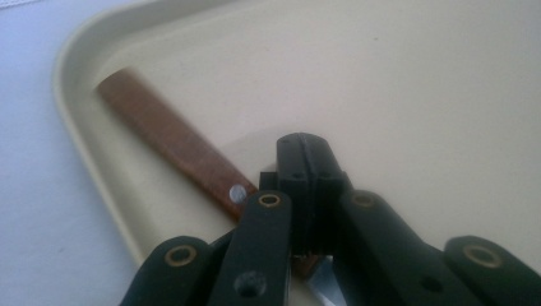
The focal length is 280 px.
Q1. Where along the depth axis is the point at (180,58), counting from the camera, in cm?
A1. approximately 11.9 centimetres

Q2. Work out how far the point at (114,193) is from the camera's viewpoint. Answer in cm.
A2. approximately 9.9 centimetres

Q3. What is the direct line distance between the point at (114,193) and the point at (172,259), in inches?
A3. approximately 2.2 inches

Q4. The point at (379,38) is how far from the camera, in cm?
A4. approximately 15.0 centimetres

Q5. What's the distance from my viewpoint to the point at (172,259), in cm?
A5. approximately 5.7 centimetres

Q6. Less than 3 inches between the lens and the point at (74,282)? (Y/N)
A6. N

